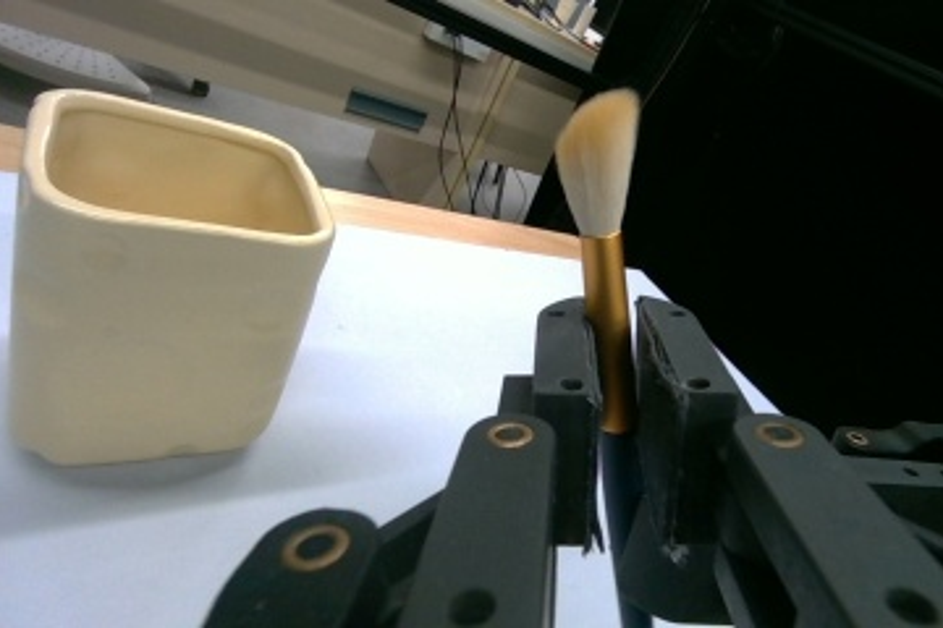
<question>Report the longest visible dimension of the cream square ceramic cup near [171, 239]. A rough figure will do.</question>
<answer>Approx. 0.13 m</answer>
